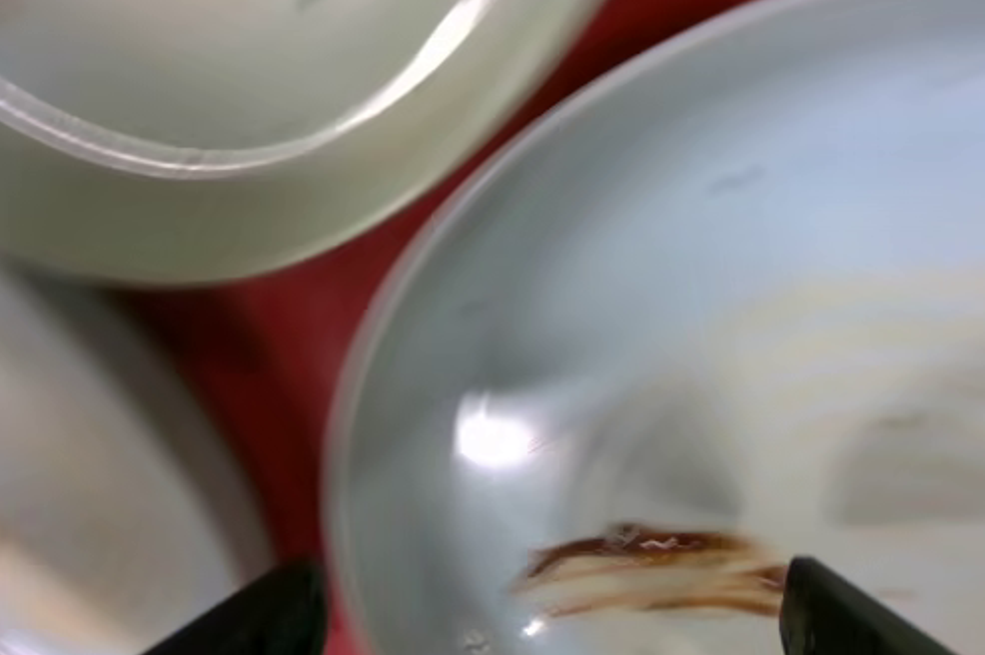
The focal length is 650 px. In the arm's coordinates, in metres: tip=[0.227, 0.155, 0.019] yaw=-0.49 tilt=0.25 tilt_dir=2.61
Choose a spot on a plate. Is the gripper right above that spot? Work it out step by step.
Plate: pixel (788, 312)
Going straight down, the gripper lands at: (591, 476)
Offset right in the picture ≈ 0.030 m
Offset up in the picture ≈ 0.035 m
Picture right, in the arm's axes = (cos(yaw), sin(yaw)) = (cos(-0.49), sin(-0.49)) = (0.882, -0.471)
Picture up, in the arm's axes = (-sin(yaw), cos(yaw)) = (0.471, 0.882)
Move = offset right · picture right + offset up · picture up = 0.030 · (0.882, -0.471) + 0.035 · (0.471, 0.882) = (0.043, 0.017) m
Goal = tip + move = (0.227, 0.155) + (0.043, 0.017) = (0.270, 0.172) m
Distance to move = √(0.043² + 0.017²) = 0.046 m
Lined up (within 0.02 m)? 0.046 ≥ 0.02, so no
